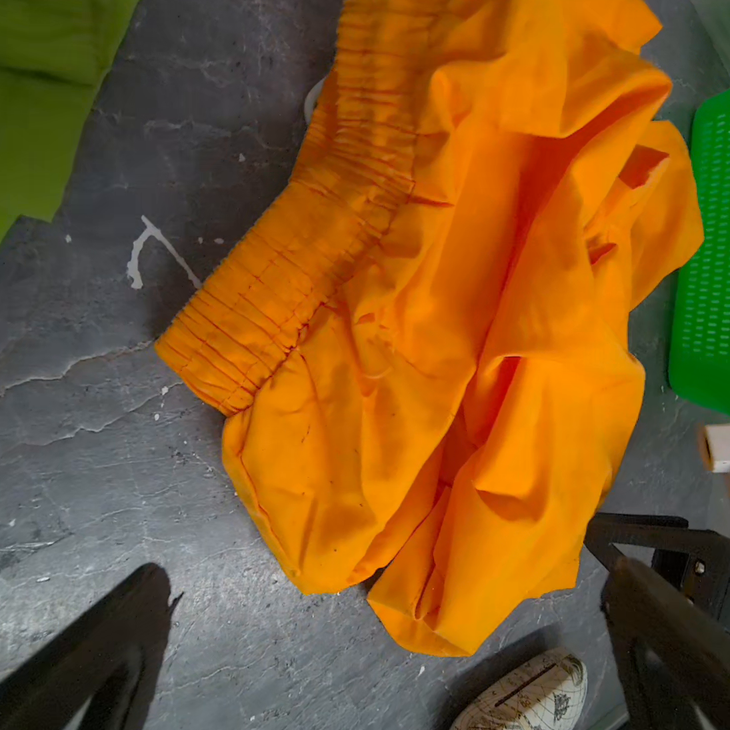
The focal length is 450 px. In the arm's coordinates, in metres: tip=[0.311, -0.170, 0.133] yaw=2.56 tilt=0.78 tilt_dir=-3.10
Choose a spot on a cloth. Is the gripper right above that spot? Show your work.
Cloth: at (402, 335)
Going straight down, the gripper lands at: (203, 462)
Offset right in the picture ≈ 0.072 m
Offset up in the picture ≈ 0.049 m
Picture right, in the arm's axes = (cos(yaw), sin(yaw)) = (cos(2.56), sin(2.56)) = (-0.836, 0.549)
Picture up, in the arm's axes = (-sin(yaw), cos(yaw)) = (-0.549, -0.836)
Move = offset right · picture right + offset up · picture up = 0.072 · (-0.836, 0.549) + 0.049 · (-0.549, -0.836) = (-0.087, -0.001) m
New position = tip + move = (0.311, -0.170) + (-0.087, -0.001) = (0.224, -0.171) m
Distance to move = √((-0.087)² + (-0.001)²) = 0.087 m
Lined up (within 0.02 m)? 0.087 ≥ 0.02, so no
